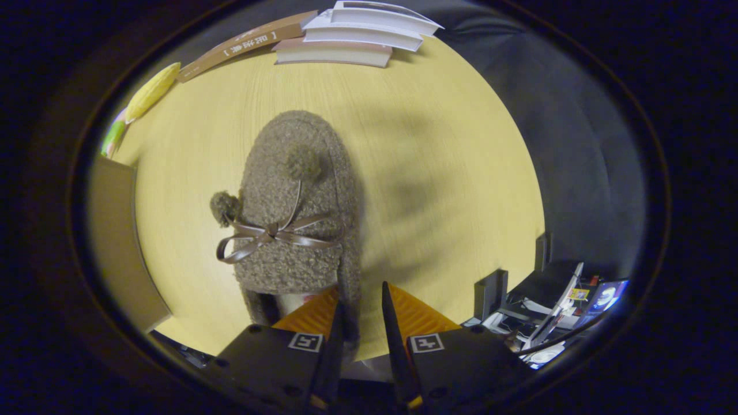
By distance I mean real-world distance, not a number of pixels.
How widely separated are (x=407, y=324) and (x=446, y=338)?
27mm

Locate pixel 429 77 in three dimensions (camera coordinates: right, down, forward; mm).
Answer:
(87, -243, 205)

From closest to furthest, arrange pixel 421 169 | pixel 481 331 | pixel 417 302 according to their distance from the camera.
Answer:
pixel 481 331, pixel 417 302, pixel 421 169

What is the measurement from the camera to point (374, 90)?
18.2 centimetres

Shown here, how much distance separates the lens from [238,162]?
145mm

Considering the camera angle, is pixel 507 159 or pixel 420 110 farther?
pixel 507 159

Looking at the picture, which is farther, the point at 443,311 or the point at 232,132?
the point at 443,311

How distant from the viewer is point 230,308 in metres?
0.134

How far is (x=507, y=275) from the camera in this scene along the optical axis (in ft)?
0.659

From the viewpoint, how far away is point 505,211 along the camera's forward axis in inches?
8.71

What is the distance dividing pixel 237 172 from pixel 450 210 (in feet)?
0.744

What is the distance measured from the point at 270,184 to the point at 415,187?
0.135m

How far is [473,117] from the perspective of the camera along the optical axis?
0.218m

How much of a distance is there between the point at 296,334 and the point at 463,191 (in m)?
0.219

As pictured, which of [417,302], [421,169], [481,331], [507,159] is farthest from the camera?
[507,159]

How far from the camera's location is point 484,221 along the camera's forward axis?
21.0 centimetres

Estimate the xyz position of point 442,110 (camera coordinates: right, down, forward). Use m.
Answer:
(0.092, -0.159, 0.204)

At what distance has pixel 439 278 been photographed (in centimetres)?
19.2

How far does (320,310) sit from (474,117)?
12.65 inches

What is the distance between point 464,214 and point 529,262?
0.642ft

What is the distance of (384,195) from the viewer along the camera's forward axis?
6.99 inches

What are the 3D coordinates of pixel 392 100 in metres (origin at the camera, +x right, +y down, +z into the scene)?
(0.023, -0.158, 0.186)

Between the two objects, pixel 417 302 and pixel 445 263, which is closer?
pixel 417 302
